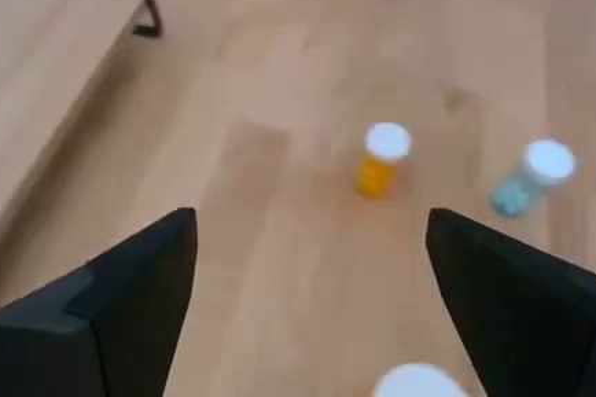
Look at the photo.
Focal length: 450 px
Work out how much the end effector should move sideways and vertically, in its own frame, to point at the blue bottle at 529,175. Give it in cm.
14.5 cm right, then 4.7 cm down.
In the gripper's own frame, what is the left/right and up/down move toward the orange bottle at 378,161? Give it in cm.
5.6 cm right, then 4.1 cm down.
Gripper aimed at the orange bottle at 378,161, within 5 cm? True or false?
False.
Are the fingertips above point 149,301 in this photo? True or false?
True.
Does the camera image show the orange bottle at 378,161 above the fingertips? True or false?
True.
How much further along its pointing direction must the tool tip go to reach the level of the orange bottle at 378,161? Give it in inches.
6.1 in.
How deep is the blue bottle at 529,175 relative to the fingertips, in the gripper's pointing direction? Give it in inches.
5.8 in.
